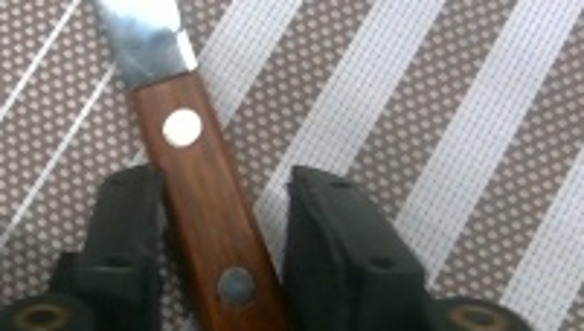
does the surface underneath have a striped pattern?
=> yes, it does
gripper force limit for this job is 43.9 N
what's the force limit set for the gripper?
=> 43.9 N
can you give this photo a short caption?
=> wooden-handled utensil between gripper fingers
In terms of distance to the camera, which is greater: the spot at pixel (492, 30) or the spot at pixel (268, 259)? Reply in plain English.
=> The spot at pixel (492, 30), by depth.
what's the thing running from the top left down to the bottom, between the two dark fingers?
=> it's a utensil with a wooden handle and a shiny metal end.
